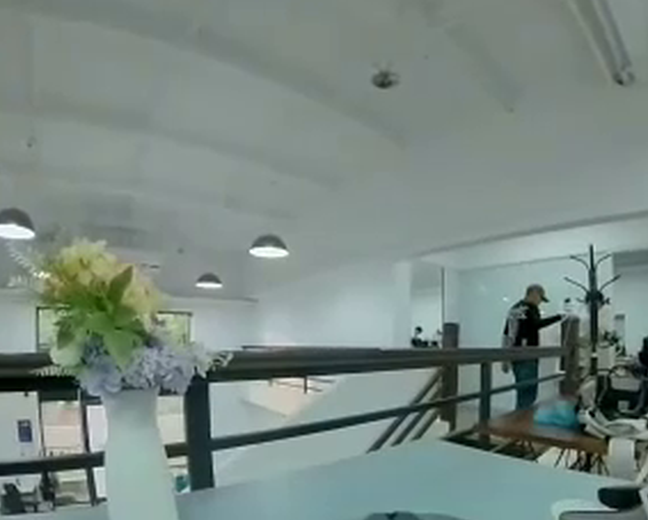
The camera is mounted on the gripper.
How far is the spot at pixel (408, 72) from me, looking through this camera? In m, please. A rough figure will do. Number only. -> 3.27
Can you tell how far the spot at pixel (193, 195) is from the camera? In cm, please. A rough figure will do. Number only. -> 530
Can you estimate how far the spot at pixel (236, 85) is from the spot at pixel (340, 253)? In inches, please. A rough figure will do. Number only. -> 104
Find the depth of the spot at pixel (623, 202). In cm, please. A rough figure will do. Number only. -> 230
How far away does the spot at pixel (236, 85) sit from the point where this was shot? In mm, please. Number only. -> 3598
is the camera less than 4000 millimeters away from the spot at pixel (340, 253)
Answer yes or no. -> no
